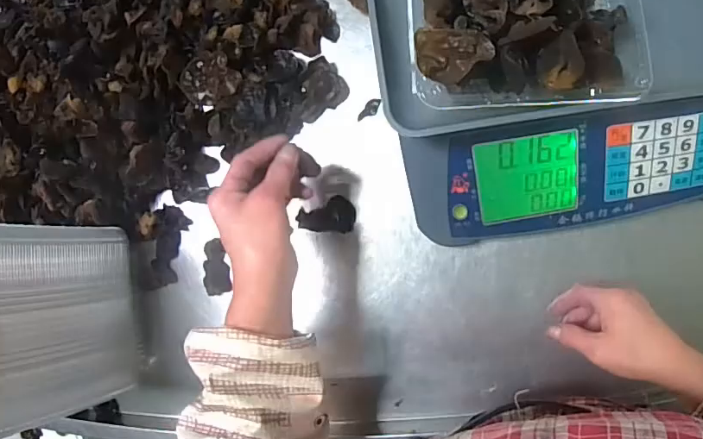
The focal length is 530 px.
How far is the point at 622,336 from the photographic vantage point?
0.376 m

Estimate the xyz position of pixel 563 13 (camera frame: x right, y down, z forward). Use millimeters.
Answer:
(144, -145, 330)

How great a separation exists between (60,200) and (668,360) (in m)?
0.581

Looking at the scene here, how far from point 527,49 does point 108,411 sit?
602mm

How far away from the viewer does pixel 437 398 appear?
50.4 cm

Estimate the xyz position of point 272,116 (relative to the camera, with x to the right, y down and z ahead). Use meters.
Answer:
(-0.079, -0.099, 0.509)

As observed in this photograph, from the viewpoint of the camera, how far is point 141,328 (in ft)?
1.819

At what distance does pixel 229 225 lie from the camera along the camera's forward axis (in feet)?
1.307

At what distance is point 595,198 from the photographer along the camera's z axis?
1.436 feet

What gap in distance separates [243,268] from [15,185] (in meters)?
0.333

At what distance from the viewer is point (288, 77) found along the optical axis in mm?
522

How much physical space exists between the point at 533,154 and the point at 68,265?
1.403 feet

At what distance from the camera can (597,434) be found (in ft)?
0.818

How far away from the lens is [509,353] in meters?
0.493

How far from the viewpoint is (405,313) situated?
0.516 metres

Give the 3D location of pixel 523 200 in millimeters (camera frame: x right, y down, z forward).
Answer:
(149, -17, 446)
